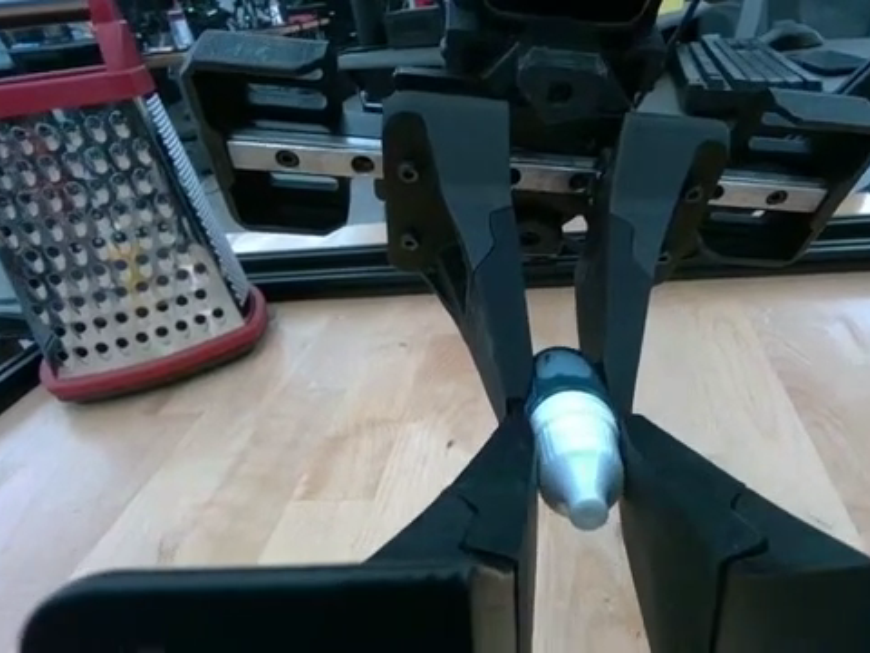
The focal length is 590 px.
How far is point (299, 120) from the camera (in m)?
0.159
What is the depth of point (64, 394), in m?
0.395
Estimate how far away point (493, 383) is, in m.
0.123
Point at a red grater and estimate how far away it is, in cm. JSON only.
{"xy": [140, 300], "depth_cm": 39.4}
